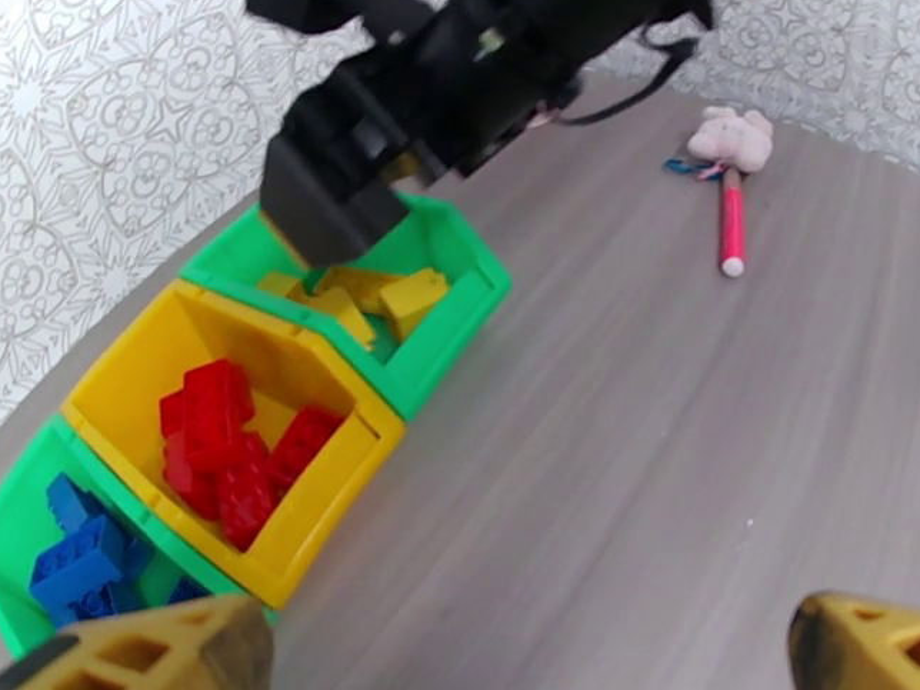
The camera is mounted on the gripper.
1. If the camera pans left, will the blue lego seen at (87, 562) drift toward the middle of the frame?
yes
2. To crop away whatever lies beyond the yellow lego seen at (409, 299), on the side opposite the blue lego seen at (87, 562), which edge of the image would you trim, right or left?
right
